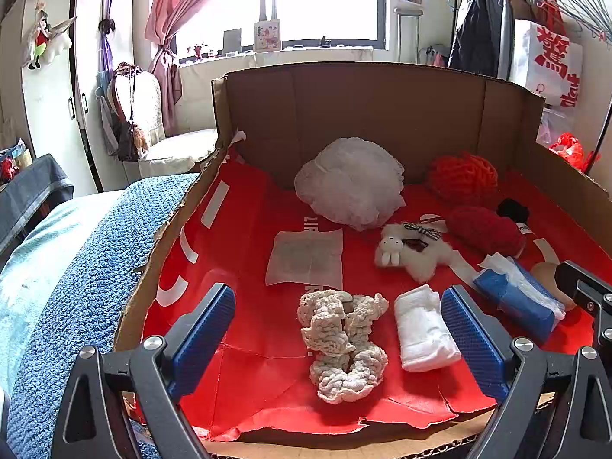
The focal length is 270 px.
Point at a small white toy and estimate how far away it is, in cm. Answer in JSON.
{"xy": [390, 246], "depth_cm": 18.7}
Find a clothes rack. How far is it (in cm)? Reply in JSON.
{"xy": [452, 1], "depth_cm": 98.1}
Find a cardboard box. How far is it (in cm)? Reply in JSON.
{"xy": [424, 113], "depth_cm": 25.7}
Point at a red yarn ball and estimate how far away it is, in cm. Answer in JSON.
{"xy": [467, 179], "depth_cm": 24.0}
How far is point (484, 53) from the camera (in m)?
0.83
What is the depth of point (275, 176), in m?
0.28
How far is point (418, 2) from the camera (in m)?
1.30
